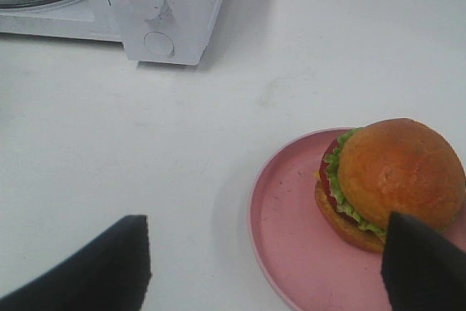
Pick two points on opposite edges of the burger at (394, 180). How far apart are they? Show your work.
True span ≈ 12.3 cm
Opposite edges: (319, 207), (458, 157)
Apparent span = √((458 - 319)² + (207 - 157)²) = 148 px
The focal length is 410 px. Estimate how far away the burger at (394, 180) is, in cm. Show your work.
Distance = focal length × true span / apparent span = 410 × 12.3 / 148 = 34.1 cm
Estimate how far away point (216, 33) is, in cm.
59.6
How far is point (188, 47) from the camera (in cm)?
50.6
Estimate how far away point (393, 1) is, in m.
0.659
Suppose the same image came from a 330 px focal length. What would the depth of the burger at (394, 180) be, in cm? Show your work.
Distance = focal length × true span / apparent span = 330 × 12.3 / 148 = 27.4 cm
